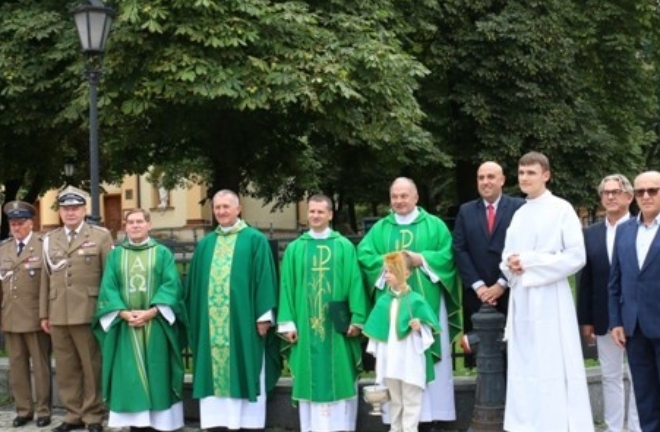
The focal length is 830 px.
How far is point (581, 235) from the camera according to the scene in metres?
5.93

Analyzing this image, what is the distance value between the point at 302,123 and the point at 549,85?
23.7 ft

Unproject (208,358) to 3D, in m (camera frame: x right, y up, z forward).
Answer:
(-1.02, -1.19, 7.01)

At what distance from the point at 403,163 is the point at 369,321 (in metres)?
14.1

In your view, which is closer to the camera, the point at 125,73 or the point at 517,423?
the point at 517,423

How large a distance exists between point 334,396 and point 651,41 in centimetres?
2125

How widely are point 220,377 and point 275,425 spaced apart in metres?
0.78

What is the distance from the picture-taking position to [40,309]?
24.8ft

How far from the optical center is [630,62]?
2255cm

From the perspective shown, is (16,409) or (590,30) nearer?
(16,409)

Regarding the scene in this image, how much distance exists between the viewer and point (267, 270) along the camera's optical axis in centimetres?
699

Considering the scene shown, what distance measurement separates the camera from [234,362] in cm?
693

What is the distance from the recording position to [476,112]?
68.1 ft

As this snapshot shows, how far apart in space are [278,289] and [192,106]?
366 inches

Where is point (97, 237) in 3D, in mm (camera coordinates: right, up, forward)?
(-2096, -197, 7517)

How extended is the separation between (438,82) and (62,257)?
15301 mm

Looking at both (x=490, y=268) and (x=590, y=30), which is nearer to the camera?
(x=490, y=268)

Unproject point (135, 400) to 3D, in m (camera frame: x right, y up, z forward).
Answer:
(-1.62, -1.53, 6.94)

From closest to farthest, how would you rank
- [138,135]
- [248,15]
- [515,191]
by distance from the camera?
1. [248,15]
2. [138,135]
3. [515,191]

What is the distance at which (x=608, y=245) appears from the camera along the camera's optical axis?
615cm

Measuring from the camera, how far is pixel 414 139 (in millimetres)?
18422

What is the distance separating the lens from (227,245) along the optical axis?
23.2 ft

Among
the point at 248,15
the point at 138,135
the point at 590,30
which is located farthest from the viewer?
the point at 590,30
